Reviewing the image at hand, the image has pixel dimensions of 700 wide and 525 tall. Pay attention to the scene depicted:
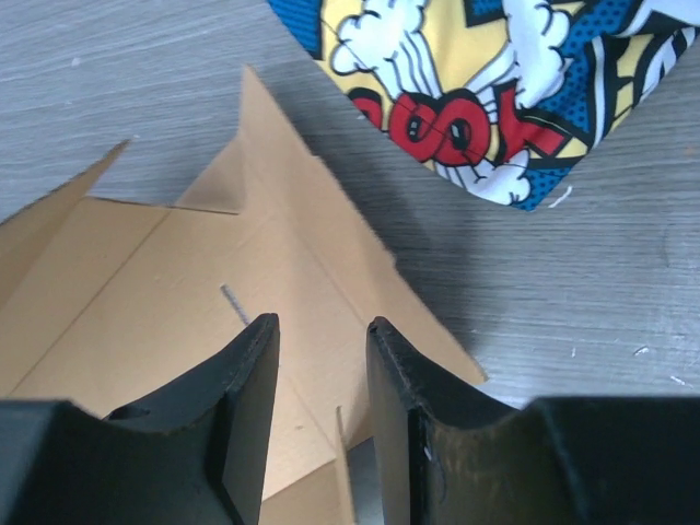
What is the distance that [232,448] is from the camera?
76mm

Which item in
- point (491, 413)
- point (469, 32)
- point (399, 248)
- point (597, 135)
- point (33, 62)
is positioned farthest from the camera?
point (33, 62)

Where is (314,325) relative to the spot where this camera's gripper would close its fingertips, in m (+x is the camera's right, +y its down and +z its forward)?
(-0.010, 0.015, 0.114)

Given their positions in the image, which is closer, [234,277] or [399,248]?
[399,248]

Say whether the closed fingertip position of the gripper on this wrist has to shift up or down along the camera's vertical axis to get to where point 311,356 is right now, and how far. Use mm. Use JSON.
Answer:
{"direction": "down", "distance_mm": 33}

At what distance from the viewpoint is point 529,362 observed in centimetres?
22.1

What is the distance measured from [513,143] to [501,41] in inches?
1.73

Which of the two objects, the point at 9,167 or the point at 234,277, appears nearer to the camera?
the point at 234,277

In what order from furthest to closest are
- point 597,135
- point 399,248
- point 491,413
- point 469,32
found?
point 399,248, point 469,32, point 597,135, point 491,413

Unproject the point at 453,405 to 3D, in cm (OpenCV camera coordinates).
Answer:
(1.7, 2.3, 7.7)

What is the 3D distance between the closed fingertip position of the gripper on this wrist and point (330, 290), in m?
0.108

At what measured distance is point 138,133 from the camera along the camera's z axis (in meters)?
0.299

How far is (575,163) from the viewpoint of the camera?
0.633ft

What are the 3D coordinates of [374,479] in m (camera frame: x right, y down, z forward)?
(0.013, 0.119, 0.258)

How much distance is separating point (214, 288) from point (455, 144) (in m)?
0.163

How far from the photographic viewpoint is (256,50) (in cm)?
26.0

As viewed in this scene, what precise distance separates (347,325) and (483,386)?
0.248ft

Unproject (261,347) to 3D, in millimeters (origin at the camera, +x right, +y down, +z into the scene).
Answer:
(-21, 20, 111)

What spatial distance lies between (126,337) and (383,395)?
0.276 meters

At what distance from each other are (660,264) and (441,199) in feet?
0.309

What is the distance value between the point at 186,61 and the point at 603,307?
0.851 ft

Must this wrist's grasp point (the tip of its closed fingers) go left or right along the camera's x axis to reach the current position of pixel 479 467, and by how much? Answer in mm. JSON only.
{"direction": "right", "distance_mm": 23}

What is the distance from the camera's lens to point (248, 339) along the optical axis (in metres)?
0.116

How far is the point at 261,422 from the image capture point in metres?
0.109

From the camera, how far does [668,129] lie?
192 millimetres

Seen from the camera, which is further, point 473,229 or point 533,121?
point 473,229

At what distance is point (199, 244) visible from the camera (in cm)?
28.8
